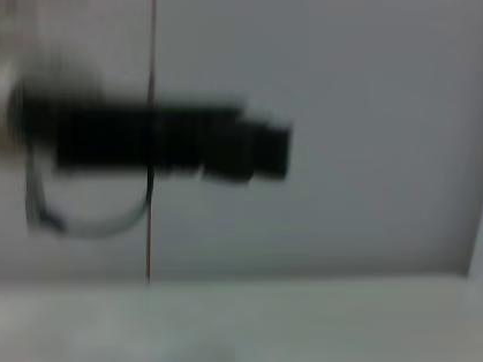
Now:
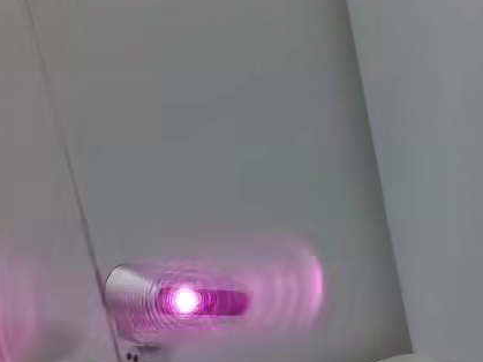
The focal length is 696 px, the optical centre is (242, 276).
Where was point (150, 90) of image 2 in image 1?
out of view
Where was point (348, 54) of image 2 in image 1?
out of view
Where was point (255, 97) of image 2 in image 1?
out of view
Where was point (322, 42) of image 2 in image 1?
out of view
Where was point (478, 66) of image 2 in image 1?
out of view
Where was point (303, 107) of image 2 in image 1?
out of view
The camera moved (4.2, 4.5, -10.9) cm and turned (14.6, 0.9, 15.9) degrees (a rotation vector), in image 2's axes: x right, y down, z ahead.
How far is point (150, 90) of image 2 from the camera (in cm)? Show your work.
Same point in image 1: out of view, so can't triangulate
Depth ~ 76.9 cm
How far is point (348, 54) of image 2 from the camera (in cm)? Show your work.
Same point in image 1: out of view, so can't triangulate
Depth ~ 83.2 cm
